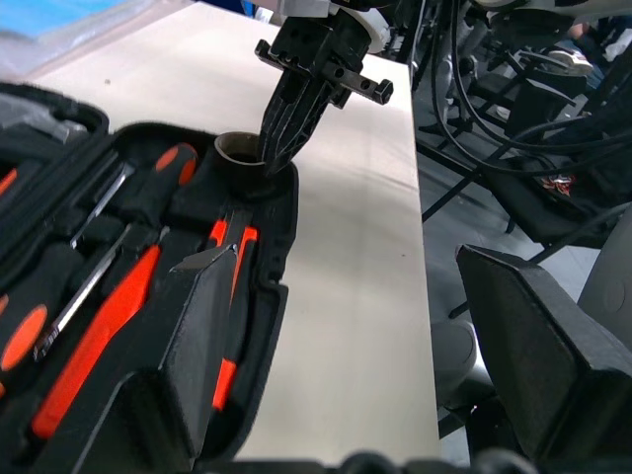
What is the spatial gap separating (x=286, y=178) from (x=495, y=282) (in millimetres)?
211

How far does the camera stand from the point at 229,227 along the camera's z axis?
24.1cm

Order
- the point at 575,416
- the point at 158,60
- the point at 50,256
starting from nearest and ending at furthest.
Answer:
1. the point at 575,416
2. the point at 50,256
3. the point at 158,60

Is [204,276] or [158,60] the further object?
[158,60]

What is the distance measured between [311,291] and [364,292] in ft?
0.120

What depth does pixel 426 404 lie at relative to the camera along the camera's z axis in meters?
0.208

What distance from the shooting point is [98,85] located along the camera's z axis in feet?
1.222

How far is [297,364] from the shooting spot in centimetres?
20.7

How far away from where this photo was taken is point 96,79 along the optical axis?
37.9 cm

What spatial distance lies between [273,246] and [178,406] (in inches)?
6.91

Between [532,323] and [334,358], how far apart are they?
0.512ft

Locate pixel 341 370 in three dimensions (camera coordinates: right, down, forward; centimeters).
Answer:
(1.5, 7.2, 21.0)

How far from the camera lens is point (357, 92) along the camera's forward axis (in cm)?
24.9

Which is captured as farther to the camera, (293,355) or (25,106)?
(25,106)

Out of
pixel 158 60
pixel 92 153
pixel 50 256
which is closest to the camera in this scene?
pixel 50 256

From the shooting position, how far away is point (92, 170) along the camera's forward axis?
9.92 inches

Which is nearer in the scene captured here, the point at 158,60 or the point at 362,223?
the point at 362,223

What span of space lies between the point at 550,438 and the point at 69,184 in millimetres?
260

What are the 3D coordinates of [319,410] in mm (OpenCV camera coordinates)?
(3, 85, 191)

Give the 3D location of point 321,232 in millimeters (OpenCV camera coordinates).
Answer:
(6, -4, 290)

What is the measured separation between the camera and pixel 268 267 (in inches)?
8.75

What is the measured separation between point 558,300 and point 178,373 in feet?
0.222

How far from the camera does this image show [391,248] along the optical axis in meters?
0.297
